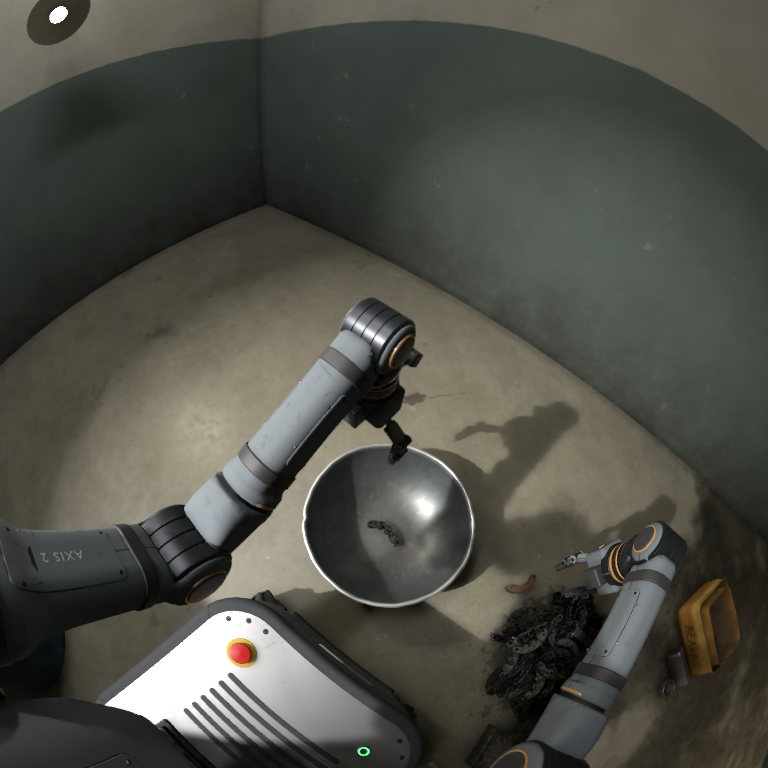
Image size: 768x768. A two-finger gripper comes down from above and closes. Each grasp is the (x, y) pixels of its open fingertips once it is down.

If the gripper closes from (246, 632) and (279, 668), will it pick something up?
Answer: No

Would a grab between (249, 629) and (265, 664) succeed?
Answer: No

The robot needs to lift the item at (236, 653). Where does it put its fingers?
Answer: [[231, 636], [250, 670]]

